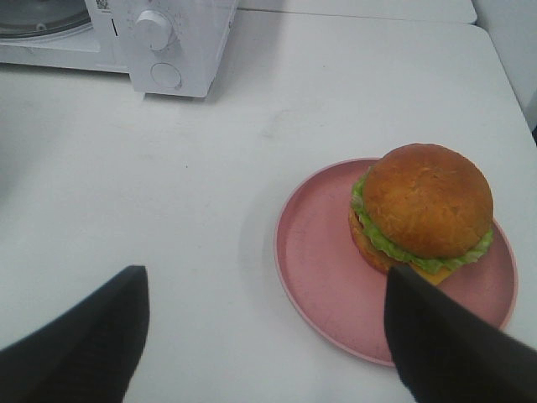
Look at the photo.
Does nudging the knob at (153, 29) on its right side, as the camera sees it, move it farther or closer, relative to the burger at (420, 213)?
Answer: farther
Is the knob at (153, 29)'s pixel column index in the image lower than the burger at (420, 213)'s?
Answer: yes
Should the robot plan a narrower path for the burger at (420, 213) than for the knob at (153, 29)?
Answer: no
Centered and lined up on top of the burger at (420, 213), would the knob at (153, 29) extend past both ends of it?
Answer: no
